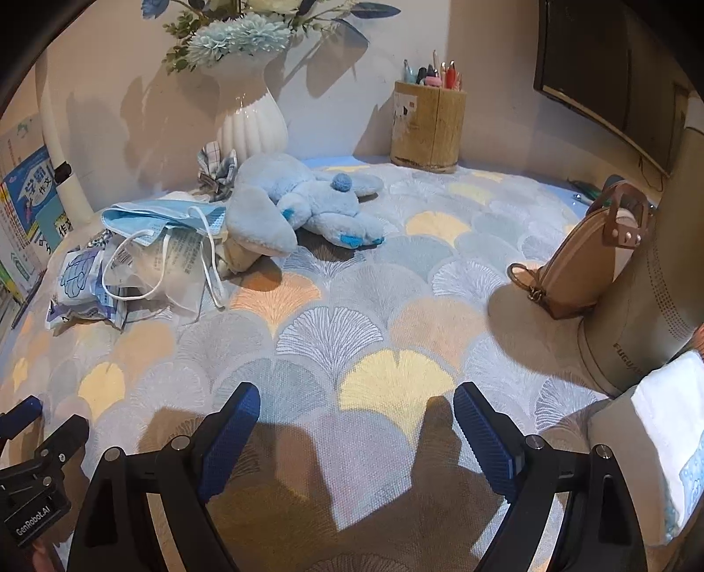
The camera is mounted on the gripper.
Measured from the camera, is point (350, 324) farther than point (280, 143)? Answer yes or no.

no

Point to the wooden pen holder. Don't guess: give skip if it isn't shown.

(429, 128)

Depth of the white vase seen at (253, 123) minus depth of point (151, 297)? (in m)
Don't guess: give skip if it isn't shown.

0.085 meters

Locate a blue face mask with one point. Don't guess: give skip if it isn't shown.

(159, 216)

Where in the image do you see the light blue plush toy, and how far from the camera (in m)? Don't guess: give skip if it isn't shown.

(299, 203), 0.168 meters

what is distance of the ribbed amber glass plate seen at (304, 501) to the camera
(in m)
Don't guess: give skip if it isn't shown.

skip

